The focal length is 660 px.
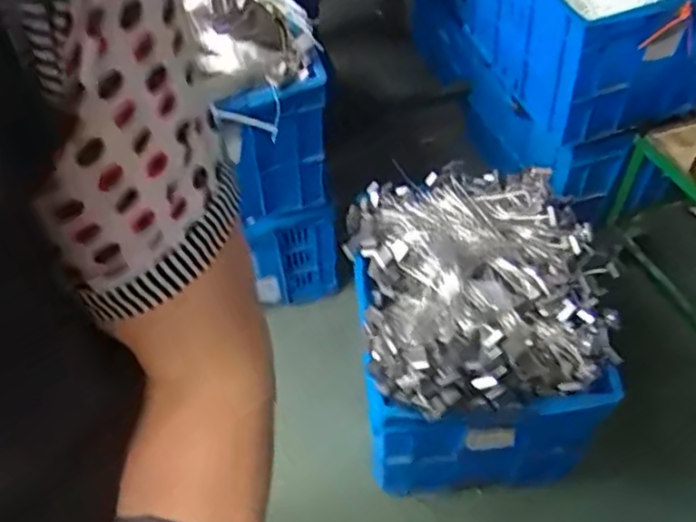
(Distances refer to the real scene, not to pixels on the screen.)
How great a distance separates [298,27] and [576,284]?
0.70 metres

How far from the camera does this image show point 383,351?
3.606 ft

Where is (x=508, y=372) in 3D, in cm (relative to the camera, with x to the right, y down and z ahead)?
(25.4, 17.7, 103.7)

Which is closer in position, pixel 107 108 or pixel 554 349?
pixel 107 108

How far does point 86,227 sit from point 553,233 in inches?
43.32

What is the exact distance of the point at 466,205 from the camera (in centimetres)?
131.6

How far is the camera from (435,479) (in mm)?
1236

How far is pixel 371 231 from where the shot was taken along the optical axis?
1312 mm

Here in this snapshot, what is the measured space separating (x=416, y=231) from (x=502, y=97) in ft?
2.29

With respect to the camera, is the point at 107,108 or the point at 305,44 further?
the point at 305,44

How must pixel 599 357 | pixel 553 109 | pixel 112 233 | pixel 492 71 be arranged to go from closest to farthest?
pixel 112 233 → pixel 599 357 → pixel 553 109 → pixel 492 71

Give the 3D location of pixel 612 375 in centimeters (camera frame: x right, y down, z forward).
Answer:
(43.7, 18.9, 108.1)

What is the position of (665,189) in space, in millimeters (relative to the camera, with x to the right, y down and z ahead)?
(739, -167, 1509)

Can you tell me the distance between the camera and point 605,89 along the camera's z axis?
1.34 metres

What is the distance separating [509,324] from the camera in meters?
1.08

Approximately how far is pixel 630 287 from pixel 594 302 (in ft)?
2.07

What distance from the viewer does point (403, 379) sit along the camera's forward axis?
1034 mm

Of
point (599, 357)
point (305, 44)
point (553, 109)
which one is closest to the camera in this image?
point (599, 357)

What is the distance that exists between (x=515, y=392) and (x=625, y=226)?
30.27 inches

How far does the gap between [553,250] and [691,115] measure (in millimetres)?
550

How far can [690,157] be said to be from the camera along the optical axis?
1407 millimetres

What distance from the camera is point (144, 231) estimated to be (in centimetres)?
26.3

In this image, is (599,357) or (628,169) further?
(628,169)
